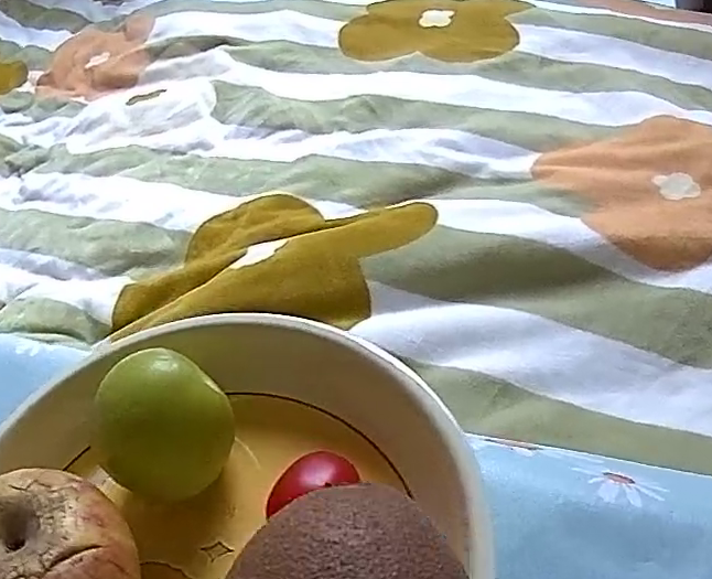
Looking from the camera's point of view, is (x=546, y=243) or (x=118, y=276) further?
(x=118, y=276)

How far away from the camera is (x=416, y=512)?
109mm

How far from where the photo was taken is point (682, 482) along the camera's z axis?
0.23 m

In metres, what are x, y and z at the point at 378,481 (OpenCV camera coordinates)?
(0.008, 0.065, 0.225)

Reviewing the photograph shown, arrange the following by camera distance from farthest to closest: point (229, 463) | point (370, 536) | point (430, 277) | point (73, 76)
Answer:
point (73, 76) → point (430, 277) → point (229, 463) → point (370, 536)

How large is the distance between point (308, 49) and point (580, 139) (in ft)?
1.39

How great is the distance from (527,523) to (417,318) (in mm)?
323

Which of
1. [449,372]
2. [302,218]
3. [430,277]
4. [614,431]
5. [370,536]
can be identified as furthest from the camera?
[302,218]

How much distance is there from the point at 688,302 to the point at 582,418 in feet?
0.50

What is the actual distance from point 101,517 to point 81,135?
0.87m

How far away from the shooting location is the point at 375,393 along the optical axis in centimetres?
23.2

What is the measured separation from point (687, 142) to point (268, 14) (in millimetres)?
665

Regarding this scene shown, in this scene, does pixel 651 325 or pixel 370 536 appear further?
pixel 651 325

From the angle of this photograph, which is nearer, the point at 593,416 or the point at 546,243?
the point at 593,416

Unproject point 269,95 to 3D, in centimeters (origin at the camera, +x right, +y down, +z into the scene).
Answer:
(-11.0, -26.1, 86.8)

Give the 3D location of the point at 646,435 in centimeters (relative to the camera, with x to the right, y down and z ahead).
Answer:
(20.6, 9.3, 44.0)

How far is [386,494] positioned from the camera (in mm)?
110

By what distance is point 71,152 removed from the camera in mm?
895

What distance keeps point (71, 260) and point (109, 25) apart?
70.7 centimetres

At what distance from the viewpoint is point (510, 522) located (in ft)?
0.71

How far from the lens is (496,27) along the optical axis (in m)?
0.90

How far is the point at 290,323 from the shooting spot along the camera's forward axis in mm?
250

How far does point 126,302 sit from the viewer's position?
0.63m
